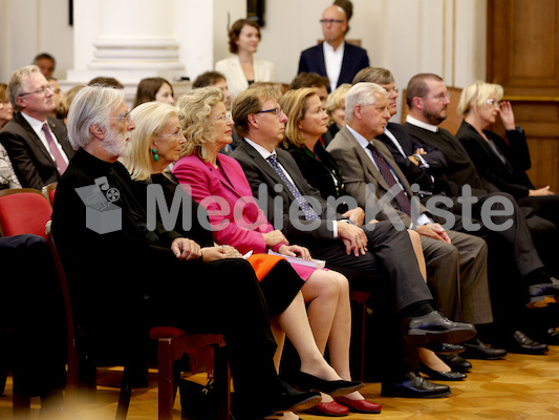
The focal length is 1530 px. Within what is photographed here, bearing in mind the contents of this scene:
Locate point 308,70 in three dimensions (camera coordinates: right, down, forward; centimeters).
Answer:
(24, -115, 1268)

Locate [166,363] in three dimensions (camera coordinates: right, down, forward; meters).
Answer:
(-0.36, 0.48, 4.81)

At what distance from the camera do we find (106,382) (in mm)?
6667

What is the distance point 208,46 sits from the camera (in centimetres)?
1174

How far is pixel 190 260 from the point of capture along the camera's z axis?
5054 mm

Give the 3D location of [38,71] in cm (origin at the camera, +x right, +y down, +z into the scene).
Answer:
(-125, -72, 795)

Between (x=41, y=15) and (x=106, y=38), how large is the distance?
5.19m

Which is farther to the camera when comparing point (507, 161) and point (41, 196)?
point (507, 161)

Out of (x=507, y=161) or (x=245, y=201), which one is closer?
(x=245, y=201)

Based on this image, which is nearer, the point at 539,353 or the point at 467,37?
the point at 539,353

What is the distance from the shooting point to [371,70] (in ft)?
28.7

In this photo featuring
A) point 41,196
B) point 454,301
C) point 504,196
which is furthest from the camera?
point 504,196

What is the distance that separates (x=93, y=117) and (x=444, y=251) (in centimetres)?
253

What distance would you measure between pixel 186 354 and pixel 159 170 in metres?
0.96

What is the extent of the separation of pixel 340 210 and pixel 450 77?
6.10 meters

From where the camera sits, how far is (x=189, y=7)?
38.2 ft

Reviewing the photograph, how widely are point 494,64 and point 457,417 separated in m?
8.20

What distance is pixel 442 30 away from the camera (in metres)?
13.1

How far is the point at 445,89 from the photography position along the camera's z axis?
8996 mm

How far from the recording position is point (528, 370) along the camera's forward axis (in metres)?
7.36

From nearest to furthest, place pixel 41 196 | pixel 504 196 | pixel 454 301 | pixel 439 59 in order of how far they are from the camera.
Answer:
pixel 41 196 < pixel 454 301 < pixel 504 196 < pixel 439 59

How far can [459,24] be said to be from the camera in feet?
43.7

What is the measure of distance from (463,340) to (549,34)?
7745 mm
